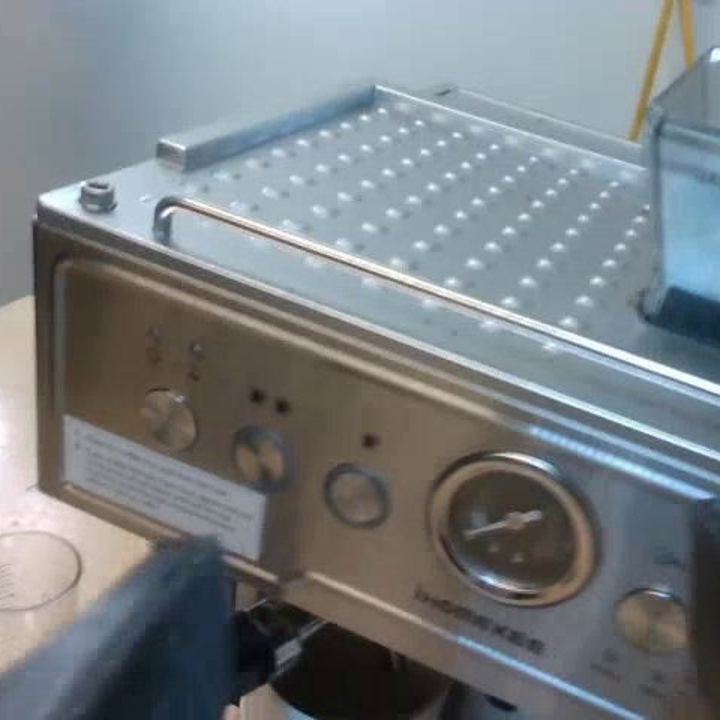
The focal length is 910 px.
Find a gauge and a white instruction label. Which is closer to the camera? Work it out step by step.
Gauge: pixel (512, 528), depth ≈ 24.4 cm
White instruction label: pixel (122, 471), depth ≈ 28.3 cm
Comparison: 24.4 < 28.3
Closer to the camera: gauge
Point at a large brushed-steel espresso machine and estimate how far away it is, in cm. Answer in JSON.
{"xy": [441, 348], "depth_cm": 23.3}
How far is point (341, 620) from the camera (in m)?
0.277
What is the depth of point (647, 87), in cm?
102.1
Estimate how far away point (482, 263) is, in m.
0.287
